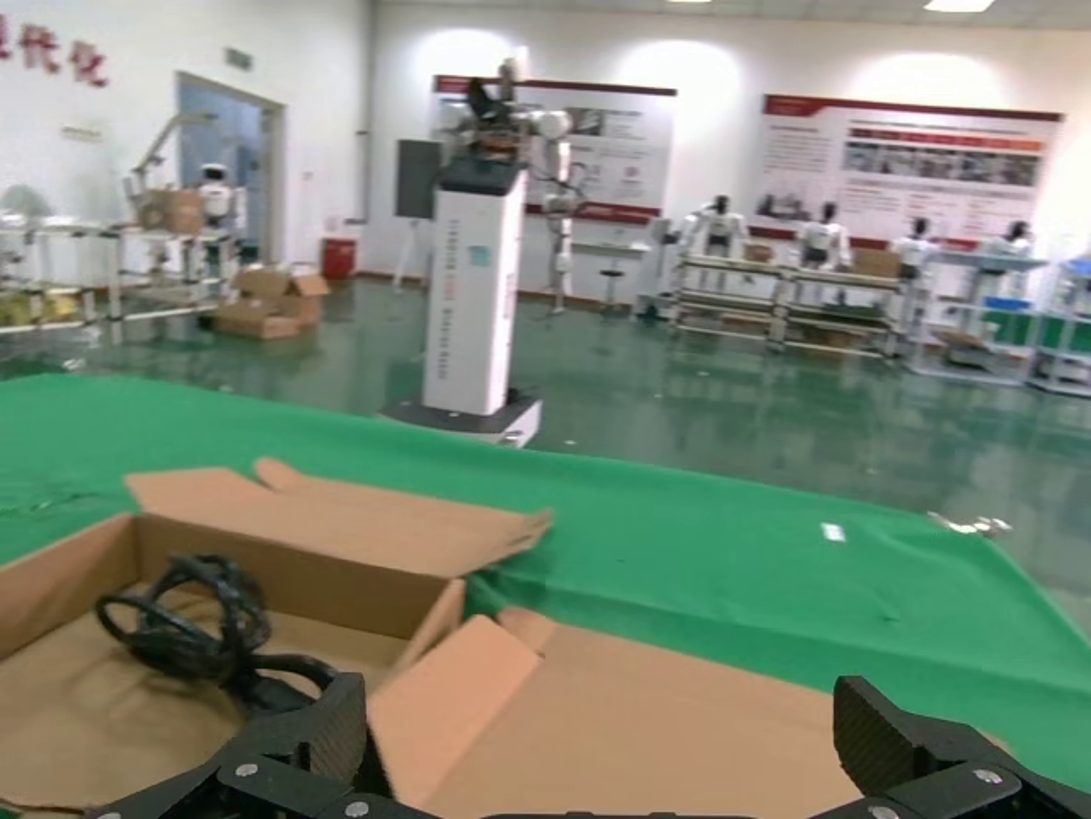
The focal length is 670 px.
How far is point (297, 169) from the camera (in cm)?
654.5
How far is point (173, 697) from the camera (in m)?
0.367
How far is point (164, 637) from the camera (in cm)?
36.3
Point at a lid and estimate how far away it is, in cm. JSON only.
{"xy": [353, 521], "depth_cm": 58.1}
